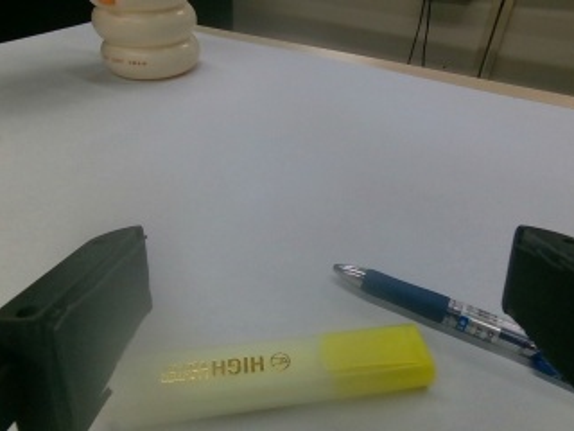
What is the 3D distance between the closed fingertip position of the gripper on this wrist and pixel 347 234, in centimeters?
10.9

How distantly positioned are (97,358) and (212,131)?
0.264 m

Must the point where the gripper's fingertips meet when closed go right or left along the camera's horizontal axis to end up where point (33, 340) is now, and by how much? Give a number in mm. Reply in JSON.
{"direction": "left", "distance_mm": 46}

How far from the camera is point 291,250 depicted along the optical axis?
0.208 m

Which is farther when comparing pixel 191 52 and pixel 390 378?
pixel 191 52

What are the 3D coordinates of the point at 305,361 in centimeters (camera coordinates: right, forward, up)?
(0.7, 14.3, -5.4)

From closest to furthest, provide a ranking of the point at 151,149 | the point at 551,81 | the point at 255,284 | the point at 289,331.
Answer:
the point at 289,331, the point at 255,284, the point at 151,149, the point at 551,81

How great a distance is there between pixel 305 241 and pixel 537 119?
0.264m

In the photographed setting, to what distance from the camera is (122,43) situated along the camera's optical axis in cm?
37.6

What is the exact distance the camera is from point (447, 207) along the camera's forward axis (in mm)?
239

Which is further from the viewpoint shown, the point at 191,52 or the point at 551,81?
the point at 551,81

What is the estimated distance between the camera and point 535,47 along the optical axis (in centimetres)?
126.9

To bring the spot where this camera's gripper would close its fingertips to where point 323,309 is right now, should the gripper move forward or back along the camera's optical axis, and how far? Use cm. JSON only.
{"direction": "forward", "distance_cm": 6.6}

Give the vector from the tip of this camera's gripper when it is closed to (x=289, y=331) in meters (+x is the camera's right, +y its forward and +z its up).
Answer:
(-0.008, 0.057, -0.044)

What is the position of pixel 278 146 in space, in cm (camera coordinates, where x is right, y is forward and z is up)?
(-0.6, 29.6, 5.2)

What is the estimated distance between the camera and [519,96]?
43.5cm

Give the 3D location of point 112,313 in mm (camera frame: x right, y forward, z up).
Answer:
(-32, 72, -18)

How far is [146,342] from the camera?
0.165 metres

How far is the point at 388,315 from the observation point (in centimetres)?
17.6

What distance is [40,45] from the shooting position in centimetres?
49.1

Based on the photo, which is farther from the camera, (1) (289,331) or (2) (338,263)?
(2) (338,263)

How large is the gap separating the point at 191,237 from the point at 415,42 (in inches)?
57.45

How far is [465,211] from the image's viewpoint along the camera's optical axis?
23.6 centimetres

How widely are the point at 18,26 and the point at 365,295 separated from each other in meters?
1.000

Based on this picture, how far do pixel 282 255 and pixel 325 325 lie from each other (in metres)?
0.047

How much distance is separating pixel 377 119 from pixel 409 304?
20.2 cm

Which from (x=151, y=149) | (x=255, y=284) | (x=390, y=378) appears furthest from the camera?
(x=151, y=149)
